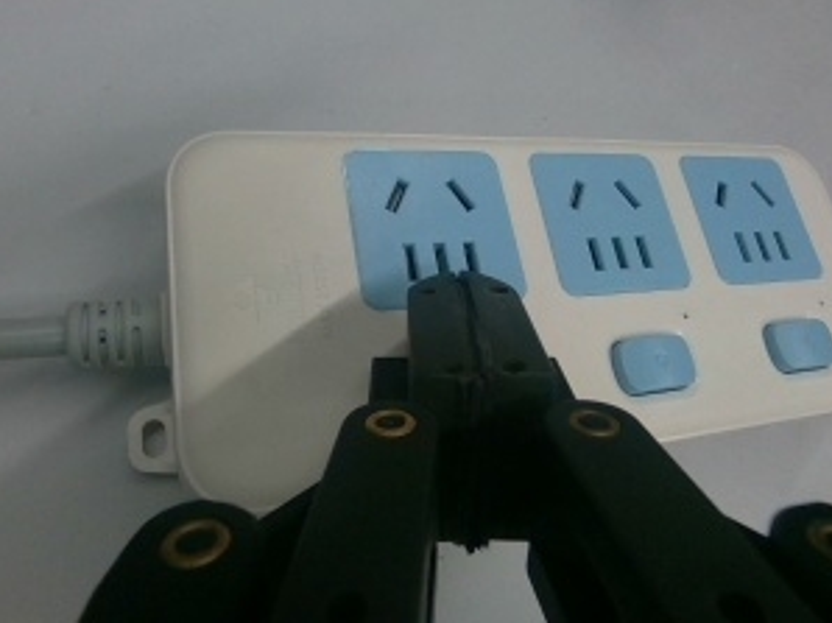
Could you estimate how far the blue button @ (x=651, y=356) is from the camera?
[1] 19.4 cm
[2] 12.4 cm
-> 2
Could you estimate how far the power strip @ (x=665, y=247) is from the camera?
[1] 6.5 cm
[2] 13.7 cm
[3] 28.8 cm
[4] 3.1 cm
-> 2
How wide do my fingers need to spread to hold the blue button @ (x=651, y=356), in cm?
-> 1.1 cm
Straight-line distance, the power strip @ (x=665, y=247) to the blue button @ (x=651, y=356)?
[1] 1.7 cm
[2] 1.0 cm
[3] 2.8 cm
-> 3
